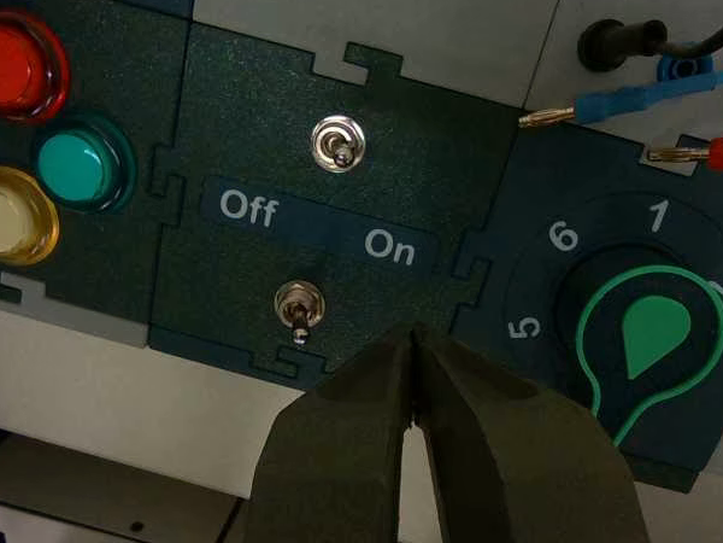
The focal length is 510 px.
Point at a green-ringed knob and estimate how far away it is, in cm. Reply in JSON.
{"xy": [652, 332], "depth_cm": 14.1}
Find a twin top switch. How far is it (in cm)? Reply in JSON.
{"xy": [336, 146], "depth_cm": 15.3}
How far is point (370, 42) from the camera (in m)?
0.144
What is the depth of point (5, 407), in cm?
29.4
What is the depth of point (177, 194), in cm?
16.0
